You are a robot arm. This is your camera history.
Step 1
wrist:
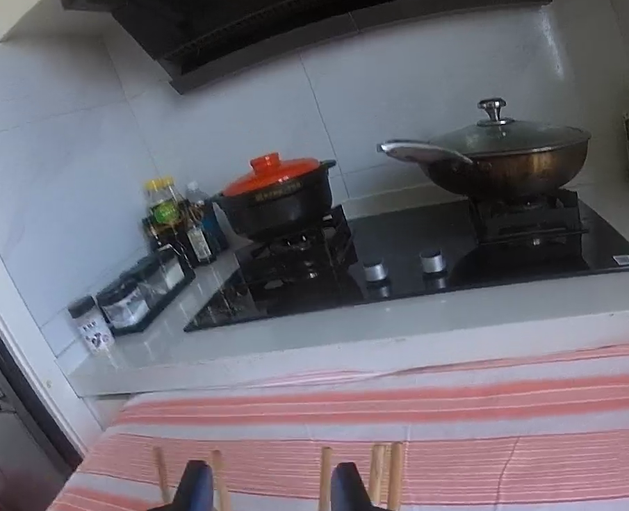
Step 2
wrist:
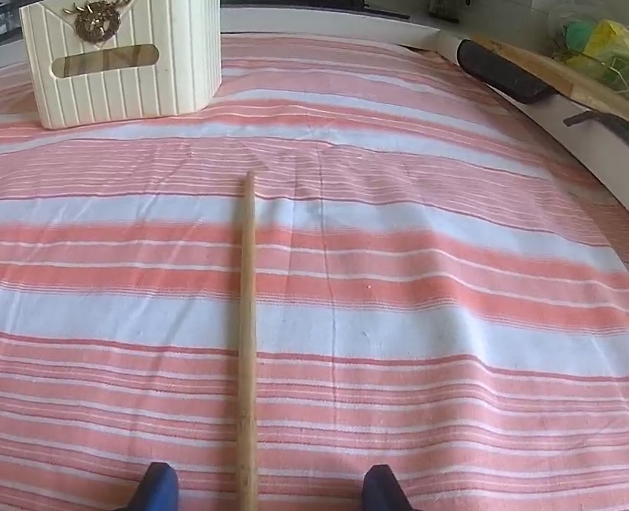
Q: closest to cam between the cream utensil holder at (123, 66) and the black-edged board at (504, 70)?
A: The cream utensil holder
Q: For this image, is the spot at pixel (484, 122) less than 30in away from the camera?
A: Yes
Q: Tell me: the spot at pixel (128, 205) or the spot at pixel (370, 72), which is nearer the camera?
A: The spot at pixel (128, 205)
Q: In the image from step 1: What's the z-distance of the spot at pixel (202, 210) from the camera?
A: 42.2in
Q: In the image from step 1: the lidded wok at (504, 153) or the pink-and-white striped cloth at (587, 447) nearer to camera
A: The pink-and-white striped cloth
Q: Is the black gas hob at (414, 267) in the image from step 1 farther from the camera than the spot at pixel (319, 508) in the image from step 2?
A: Yes
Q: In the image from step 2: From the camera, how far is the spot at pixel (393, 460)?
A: 4.7in
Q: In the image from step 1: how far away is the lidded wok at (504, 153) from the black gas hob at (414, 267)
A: 9.0in
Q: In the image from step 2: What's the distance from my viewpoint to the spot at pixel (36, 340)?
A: 5.6in
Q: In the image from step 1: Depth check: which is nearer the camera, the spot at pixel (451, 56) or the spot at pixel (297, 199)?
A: The spot at pixel (297, 199)
